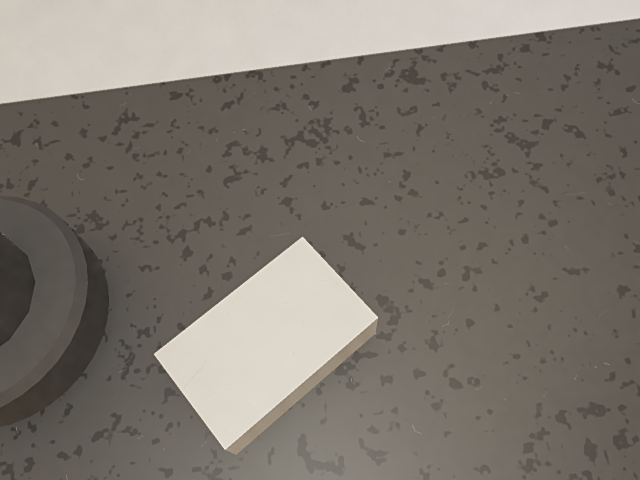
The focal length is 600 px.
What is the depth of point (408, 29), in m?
1.175
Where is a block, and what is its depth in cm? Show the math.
Position in the image: (267, 345)
Opposite edges: (193, 406), (340, 277)
Span in the image = √((340 − 193)² + (406 − 277)²) = 196 px
Physical span ≈ 8.5 cm
Depth = focal length × physical span / span in the image = 600 × 8.5 / 196 = 26.0 cm
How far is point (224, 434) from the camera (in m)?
0.248
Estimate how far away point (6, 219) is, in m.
0.284
